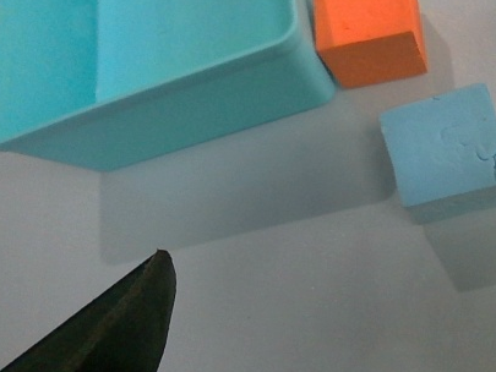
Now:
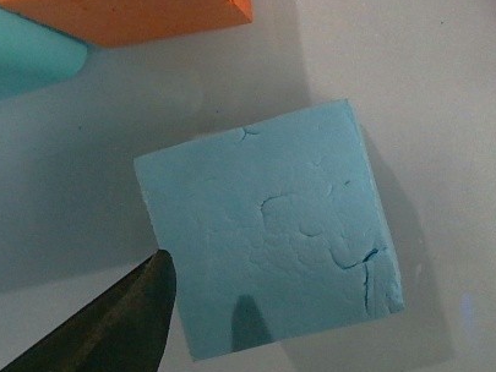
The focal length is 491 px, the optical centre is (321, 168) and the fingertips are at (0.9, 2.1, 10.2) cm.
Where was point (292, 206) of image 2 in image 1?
[456, 131]
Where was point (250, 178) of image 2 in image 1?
[435, 119]
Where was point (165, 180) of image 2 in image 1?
[393, 122]
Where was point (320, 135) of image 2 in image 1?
[470, 98]
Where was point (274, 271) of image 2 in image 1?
[446, 162]
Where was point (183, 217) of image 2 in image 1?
[401, 138]
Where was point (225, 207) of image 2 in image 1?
[423, 133]
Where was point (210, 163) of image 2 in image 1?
[415, 113]
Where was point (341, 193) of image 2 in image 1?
[481, 124]
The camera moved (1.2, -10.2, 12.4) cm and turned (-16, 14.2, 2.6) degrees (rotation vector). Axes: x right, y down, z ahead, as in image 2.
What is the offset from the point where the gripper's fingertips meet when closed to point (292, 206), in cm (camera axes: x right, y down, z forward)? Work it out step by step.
In image 1: (456, 131)
Lens distortion: small
Without the rotation = (456, 131) rotated by (16, -14.2, -2.6) degrees = (330, -14)
Parallax in y = -14 − 206 = -220 px
Pixels from centre = -14 − 168 = -182 px
Depth = (focal length × move down − pixels from centre × move ahead) ÷ parallax = (491 × (-10.2) − (-182) × 12.4) ÷ (-220) = (-5008.2 − (-2256.8)) ÷ (-220) = -2751.4 ÷ (-220) = 12.5 cm
Right of the camera = (x − centre x) × depth ÷ focal length = (292 − 321) × 12.5 ÷ 491 = -0.7 cm
Down from the camera = (y − centre y) × depth ÷ focal length = (206 − 168) × 12.5 ÷ 491 = 1.0 cm
Offset = (right, down, depth) − fingertips = (-0.7, 1.0, 12.5) − (0.9, 2.1, 10.2) = (-1.6, -1.1, 2.3) cm
Between the fingers? no
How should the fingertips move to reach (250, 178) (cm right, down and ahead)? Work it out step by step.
In image 1: (435, 119)
Lens distortion: small
Without the rotation = (435, 119) rotated by (16, -14.2, -2.6) degrees = (308, -27)
Parallax in y = -27 − 178 = -205 px
Pixels from centre = -27 − 168 = -195 px
Depth = (focal length × move down − pixels from centre × move ahead) ÷ parallax = (491 × (-10.2) − (-195) × 12.4) ÷ (-205) = (-5008.2 − (-2418)) ÷ (-205) = -2590.2 ÷ (-205) = 12.6 cm
Right of the camera = (x − centre x) × depth ÷ focal length = (250 − 321) × 12.6 ÷ 491 = -1.8 cm
Down from the camera = (y − centre y) × depth ÷ focal length = (178 − 168) × 12.6 ÷ 491 = 0.3 cm
Offset = (right, down, depth) − fingertips = (-1.8, 0.3, 12.6) − (0.9, 2.1, 10.2) = (-2.7, -1.8, 2.4) cm
Between the fingers? no
